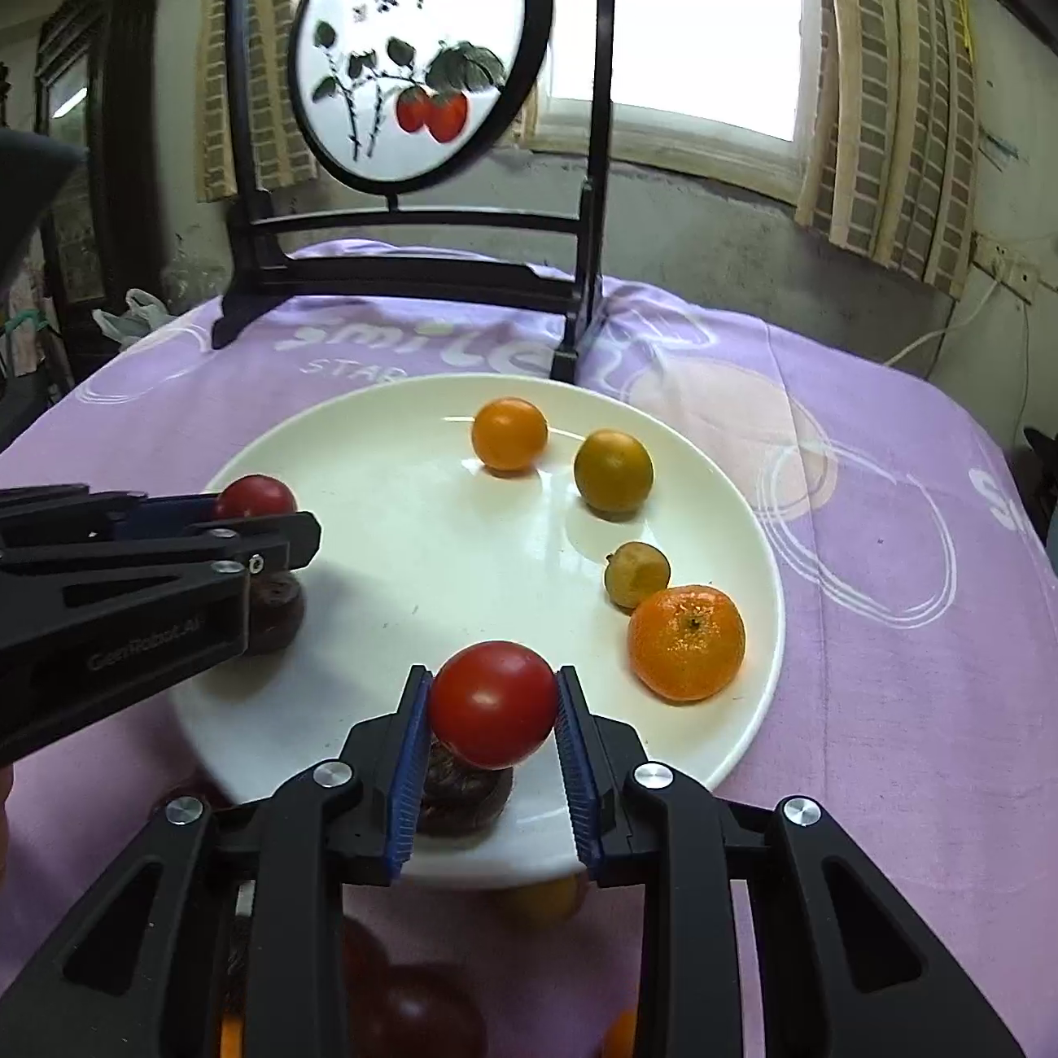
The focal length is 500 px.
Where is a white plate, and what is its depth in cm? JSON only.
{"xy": [439, 556], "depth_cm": 22.2}
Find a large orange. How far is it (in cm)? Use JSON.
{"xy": [688, 633], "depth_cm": 15.8}
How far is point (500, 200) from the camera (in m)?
0.831
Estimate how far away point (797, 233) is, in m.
0.661
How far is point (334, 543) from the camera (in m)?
0.226
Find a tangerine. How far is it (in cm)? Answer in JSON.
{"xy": [507, 431], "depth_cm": 24.1}
